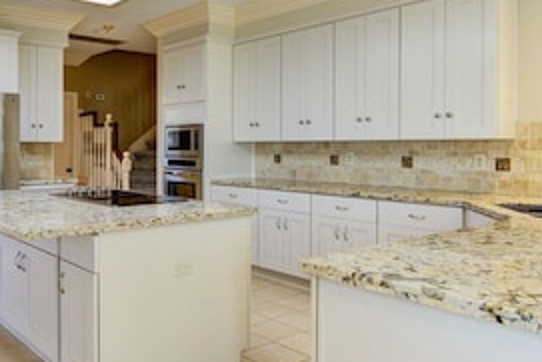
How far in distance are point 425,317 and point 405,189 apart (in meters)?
3.17

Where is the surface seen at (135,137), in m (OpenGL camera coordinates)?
(-2.44, 0.79, -8.83)

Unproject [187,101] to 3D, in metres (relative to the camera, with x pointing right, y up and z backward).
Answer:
(-0.92, 0.86, -5.38)

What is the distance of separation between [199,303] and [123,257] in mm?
529

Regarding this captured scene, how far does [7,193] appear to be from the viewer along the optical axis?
10.5 feet

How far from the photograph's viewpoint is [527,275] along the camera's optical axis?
1519 mm

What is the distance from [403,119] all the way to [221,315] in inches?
86.8

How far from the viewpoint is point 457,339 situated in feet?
4.44

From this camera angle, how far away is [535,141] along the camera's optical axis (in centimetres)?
394

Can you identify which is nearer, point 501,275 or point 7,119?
point 501,275

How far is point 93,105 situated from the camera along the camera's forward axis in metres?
8.23

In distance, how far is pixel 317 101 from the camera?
4.67 metres

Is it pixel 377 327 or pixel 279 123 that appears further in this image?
pixel 279 123

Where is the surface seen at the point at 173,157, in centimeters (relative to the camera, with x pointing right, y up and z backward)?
(-109, 27, -550)

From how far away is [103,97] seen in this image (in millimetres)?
8344

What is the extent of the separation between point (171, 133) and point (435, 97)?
2711 mm

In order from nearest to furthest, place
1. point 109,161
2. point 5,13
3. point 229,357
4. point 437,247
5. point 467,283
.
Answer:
point 467,283, point 437,247, point 229,357, point 109,161, point 5,13

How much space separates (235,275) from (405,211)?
153 centimetres

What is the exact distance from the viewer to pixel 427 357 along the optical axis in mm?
1400

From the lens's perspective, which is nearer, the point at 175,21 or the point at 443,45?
the point at 443,45

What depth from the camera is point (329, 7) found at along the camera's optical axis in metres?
4.54

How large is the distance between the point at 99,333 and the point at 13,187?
2.71 metres

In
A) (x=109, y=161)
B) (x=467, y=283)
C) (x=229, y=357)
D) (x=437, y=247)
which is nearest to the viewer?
(x=467, y=283)
